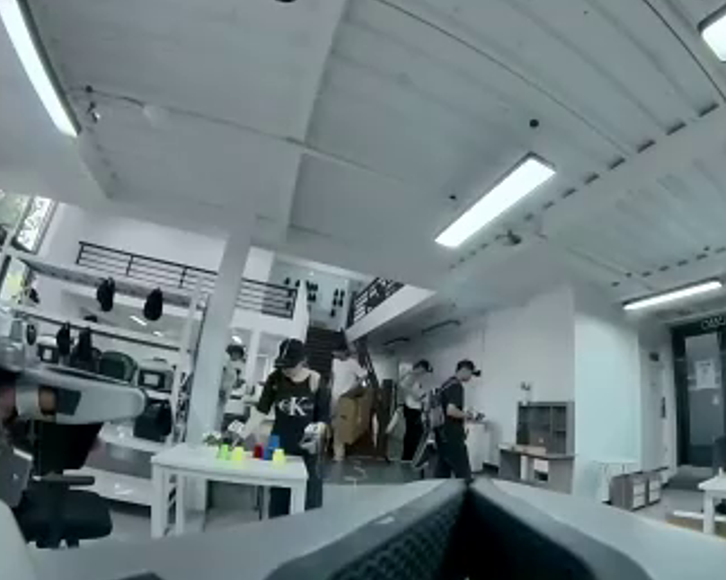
1. Please determine how far apart the spot at pixel [560, 14] and the spot at pixel [409, 326] are. Answer in centimeters. No need to be exact.
The distance of the spot at pixel [560, 14] from the spot at pixel [409, 326] is about 461 cm.
2. Is the distance from the camera to the spot at pixel [600, 364] smaller than the distance from the camera to the spot at pixel [319, 28]?
No
3. Looking from the camera, how much further away is the spot at pixel [377, 328] than the spot at pixel [560, 14]? Answer in centimeters. No need to be exact.
The spot at pixel [377, 328] sits deeper in the scene than the spot at pixel [560, 14], by 403 cm.
4. Depth estimate for the spot at pixel [542, 25], please. Answer in centimeters. No need to be exact.
The distance from the camera to the spot at pixel [542, 25] is 128 cm.
